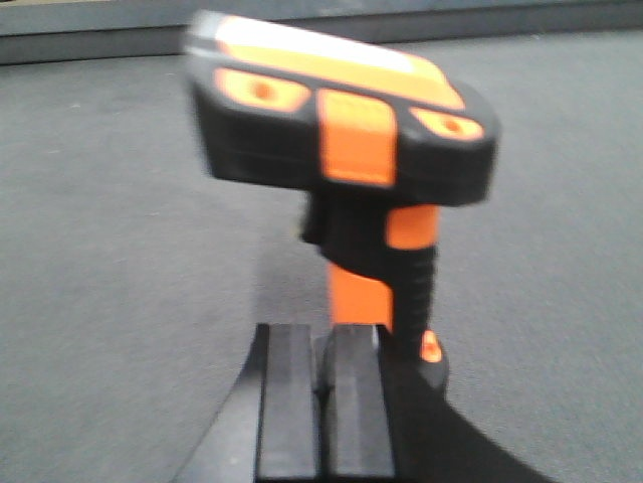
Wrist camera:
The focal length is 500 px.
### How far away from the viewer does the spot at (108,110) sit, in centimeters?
58.5

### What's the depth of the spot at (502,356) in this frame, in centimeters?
27.7

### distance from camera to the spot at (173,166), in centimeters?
47.0

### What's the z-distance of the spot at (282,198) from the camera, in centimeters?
41.7

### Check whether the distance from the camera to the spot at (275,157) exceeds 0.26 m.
no

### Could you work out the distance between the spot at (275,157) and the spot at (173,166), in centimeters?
34.8

